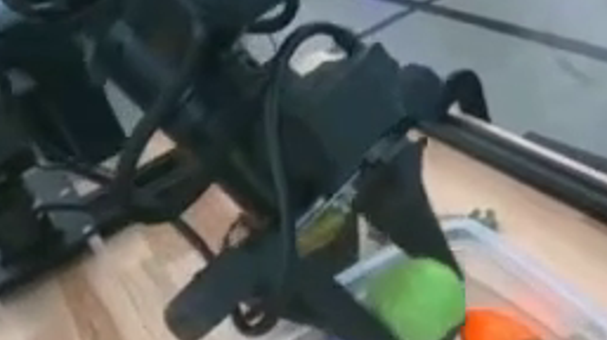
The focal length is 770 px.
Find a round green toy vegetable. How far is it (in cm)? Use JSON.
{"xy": [414, 293], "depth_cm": 37.8}
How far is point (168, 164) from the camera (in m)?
0.804
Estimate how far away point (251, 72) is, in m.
0.341
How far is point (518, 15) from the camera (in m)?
3.175
